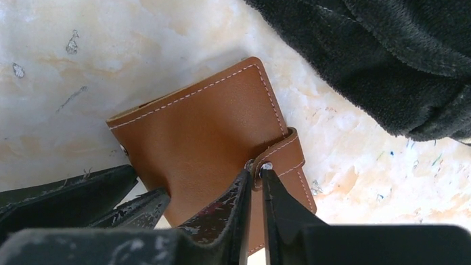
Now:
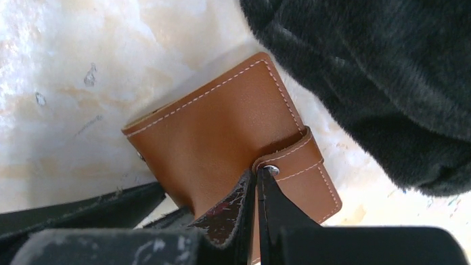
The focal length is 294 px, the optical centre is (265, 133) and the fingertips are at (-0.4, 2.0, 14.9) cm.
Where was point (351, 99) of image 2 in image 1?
[340, 50]
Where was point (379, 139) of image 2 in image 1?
[369, 90]
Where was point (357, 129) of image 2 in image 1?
[346, 84]
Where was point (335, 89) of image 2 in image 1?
[325, 42]
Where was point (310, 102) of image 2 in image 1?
[298, 66]
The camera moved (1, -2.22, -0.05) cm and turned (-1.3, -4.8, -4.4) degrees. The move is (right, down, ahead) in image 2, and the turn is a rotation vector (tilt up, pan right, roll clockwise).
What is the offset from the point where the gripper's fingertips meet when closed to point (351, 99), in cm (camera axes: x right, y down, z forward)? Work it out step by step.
In image 1: (340, 50)
Lens distortion: small
Corrected for the turn = (340, 50) rotated by (1.3, 4.8, 4.4) degrees = (374, 48)
Disparity in y = 48 - 99 = -51 px
Pixels from centre = 48 - 133 = -85 px
Depth = (focal length * move down - pixels from centre * move ahead) / disparity = (294 * (-2.22) - (-85) * (-0.05)) / (-51) = (-652.68 - 4.25) / (-51) = -656.93 / (-51) = 12.9 cm
Right of the camera = (x - centre x) * depth / focal length = (351 - 265) * 12.9 / 294 = 3.8 cm
Down from the camera = (y - centre y) * depth / focal length = (99 - 133) * 12.9 / 294 = -1.5 cm
Offset = (right, down, depth) - fingertips = (3.8, -1.5, 12.9) - (-0.4, 2.0, 14.9) = (4.2, -3.5, -2.0) cm
Between the fingers? no
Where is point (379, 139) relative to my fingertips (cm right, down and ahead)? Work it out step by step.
In image 1: (369, 90)
Lens distortion: small
Corrected for the turn = (369, 90) rotated by (1.3, 4.8, 4.4) degrees = (401, 91)
Disparity in y = 91 - 139 = -48 px
Pixels from centre = 91 - 133 = -42 px
Depth = (focal length * move down - pixels from centre * move ahead) / disparity = (294 * (-2.22) - (-42) * (-0.05)) / (-48) = (-652.68 - 2.1) / (-48) = -654.78 / (-48) = 13.6 cm
Right of the camera = (x - centre x) * depth / focal length = (379 - 265) * 13.6 / 294 = 5.3 cm
Down from the camera = (y - centre y) * depth / focal length = (139 - 133) * 13.6 / 294 = 0.3 cm
Offset = (right, down, depth) - fingertips = (5.3, 0.3, 13.6) - (-0.4, 2.0, 14.9) = (5.7, -1.7, -1.3) cm
Between the fingers? no
